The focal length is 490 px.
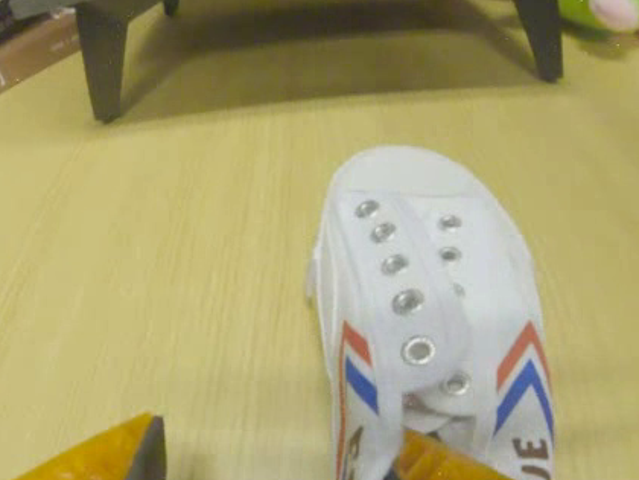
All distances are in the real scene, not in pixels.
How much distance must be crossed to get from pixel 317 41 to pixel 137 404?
14.66 inches

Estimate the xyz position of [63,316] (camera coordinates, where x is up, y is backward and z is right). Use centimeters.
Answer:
(-4.4, -21.2, -12.3)

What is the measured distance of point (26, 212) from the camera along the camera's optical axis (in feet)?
0.90

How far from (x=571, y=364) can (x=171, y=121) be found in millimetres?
311

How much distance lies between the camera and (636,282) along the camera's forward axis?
0.684ft

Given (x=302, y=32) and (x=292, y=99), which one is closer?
(x=292, y=99)

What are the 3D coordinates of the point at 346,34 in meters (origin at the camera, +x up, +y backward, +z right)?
(0.216, -0.417, 0.031)

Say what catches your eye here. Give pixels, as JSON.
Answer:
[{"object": "white shoe", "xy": [429, 313]}]

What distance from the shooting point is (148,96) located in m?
0.37

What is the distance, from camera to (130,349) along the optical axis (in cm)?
19.9

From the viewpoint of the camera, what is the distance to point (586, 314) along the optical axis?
198 mm

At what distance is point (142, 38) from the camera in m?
0.47

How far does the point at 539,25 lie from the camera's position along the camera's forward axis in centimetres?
31.4

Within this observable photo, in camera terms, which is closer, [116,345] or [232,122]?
[116,345]

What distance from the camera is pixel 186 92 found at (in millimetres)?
367

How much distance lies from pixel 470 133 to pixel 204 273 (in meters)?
0.20

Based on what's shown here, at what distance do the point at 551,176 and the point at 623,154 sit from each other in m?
0.07
